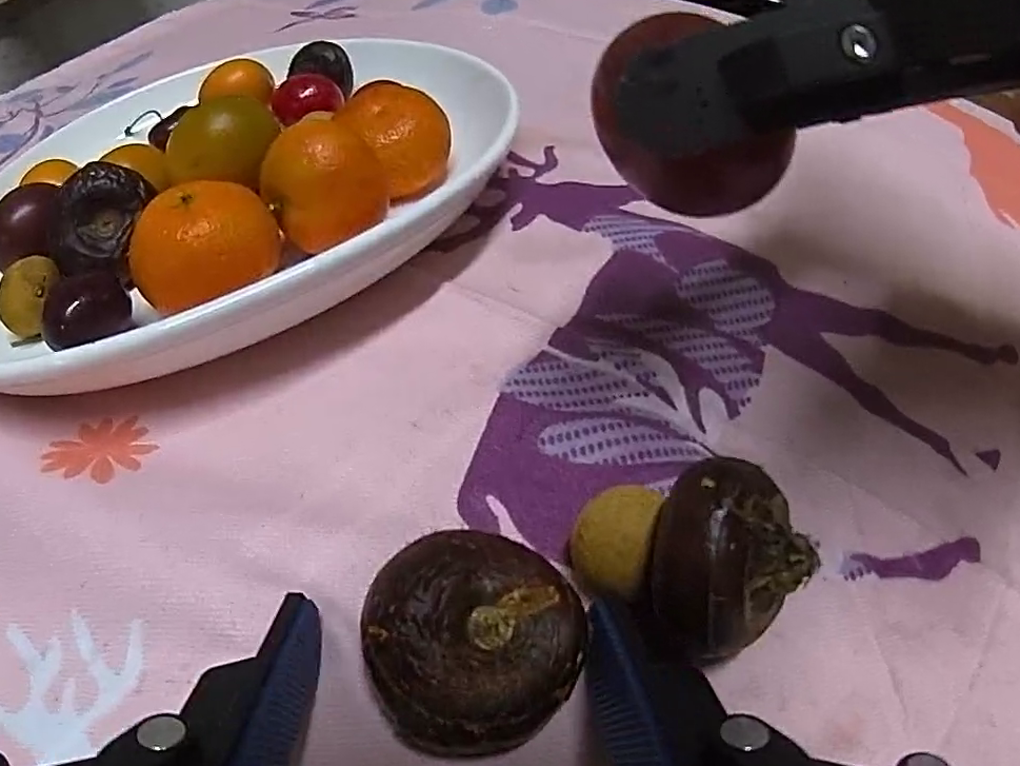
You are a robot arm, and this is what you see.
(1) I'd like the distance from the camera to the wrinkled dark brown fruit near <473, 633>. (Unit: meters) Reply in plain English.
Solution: It's 0.107 meters away.
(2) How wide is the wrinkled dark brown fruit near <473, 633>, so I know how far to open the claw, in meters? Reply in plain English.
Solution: Around 0.039 meters, I'd say.
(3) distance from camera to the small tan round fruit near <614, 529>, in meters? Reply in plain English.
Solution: It's 0.120 meters away.
